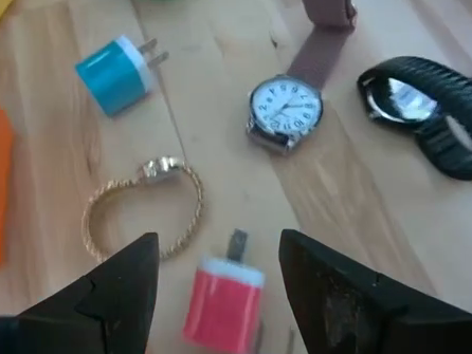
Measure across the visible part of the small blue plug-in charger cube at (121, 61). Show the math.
True span: about 3.4 cm
Edges: (109, 43), (143, 95)
Span in pixels = sqrt((143 - 109)^2 + (95 - 43)^2) = 62 px
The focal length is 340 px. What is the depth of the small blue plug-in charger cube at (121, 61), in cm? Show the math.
Distance from the camera = focal length * true span / span in pixels = 340 * 3.4 / 62 = 18.6 cm
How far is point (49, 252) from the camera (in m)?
0.182
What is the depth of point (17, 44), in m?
0.238
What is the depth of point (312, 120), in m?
0.180
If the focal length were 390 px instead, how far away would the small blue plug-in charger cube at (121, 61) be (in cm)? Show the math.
Distance from the camera = focal length * true span / span in pixels = 390 * 3.4 / 62 = 21.4 cm
